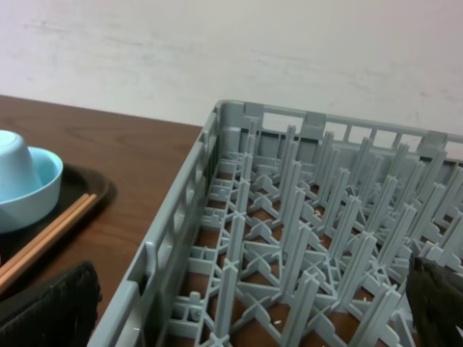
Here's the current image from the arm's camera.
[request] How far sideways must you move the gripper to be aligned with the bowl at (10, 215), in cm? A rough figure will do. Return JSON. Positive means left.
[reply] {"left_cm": 23}
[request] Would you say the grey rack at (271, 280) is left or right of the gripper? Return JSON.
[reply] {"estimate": "right"}
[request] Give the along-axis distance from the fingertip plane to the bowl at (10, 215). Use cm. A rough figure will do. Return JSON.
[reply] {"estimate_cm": 18}
